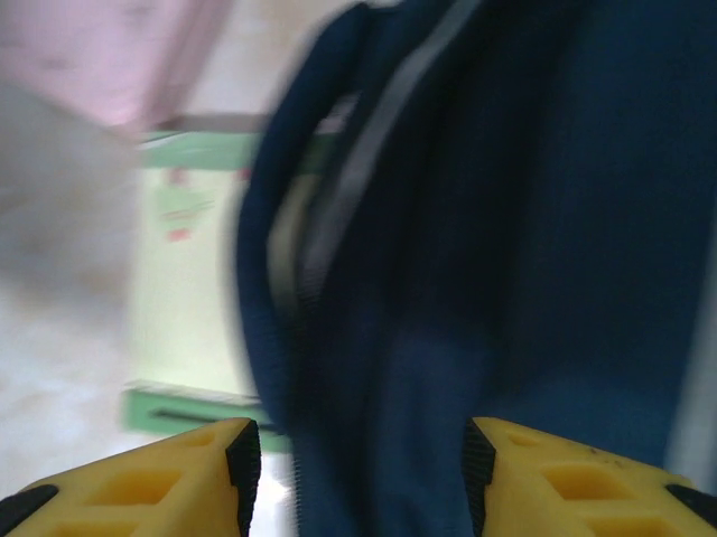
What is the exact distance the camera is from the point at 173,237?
221 mm

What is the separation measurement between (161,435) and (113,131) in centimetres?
15.7

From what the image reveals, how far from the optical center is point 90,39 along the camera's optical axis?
0.20 metres

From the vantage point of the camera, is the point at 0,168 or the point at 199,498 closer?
the point at 199,498

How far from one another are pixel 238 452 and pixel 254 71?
192 millimetres

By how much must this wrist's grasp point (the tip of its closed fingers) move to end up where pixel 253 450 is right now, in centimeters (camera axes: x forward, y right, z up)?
(0.0, -2.3, -0.2)

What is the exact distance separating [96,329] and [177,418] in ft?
0.23

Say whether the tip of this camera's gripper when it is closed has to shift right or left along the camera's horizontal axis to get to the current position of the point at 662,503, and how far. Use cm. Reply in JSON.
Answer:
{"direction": "right", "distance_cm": 4.0}

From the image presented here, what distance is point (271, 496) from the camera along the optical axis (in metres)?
0.22

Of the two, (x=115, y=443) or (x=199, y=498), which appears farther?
(x=115, y=443)

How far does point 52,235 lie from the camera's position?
0.772 ft

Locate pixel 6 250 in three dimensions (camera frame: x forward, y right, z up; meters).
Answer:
(0.240, -0.194, 0.013)

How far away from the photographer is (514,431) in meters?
0.08

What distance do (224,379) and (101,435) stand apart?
0.08m

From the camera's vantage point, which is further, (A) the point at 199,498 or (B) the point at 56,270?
(B) the point at 56,270

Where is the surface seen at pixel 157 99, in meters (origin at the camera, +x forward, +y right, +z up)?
(0.210, -0.096, 0.084)

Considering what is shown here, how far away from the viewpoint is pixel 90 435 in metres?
0.23

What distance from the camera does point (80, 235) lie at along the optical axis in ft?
0.76

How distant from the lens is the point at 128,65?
195mm

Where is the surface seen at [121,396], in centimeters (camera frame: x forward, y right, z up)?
(22.9, -12.4, -6.5)

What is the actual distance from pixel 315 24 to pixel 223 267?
126mm

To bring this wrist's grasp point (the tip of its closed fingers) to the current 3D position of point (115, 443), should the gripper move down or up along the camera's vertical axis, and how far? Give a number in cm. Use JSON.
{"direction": "down", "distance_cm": 5.5}

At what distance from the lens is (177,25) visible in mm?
196

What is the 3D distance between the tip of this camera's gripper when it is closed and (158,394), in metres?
0.15

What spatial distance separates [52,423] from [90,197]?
12.4 centimetres
